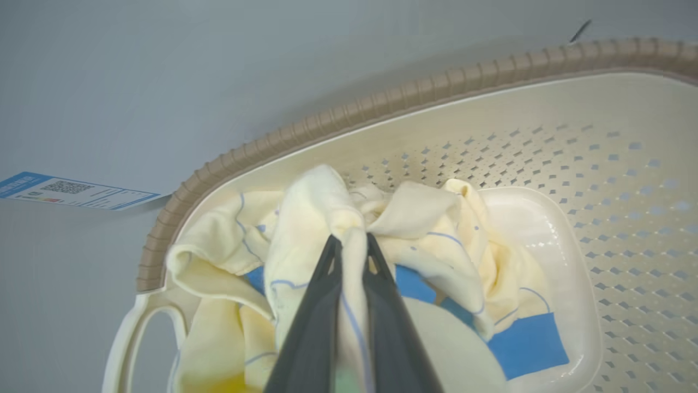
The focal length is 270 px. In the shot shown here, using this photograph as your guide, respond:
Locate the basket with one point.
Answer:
(382, 103)

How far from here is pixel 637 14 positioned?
0.185m

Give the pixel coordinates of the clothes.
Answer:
[437, 228]

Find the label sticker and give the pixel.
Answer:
[71,191]
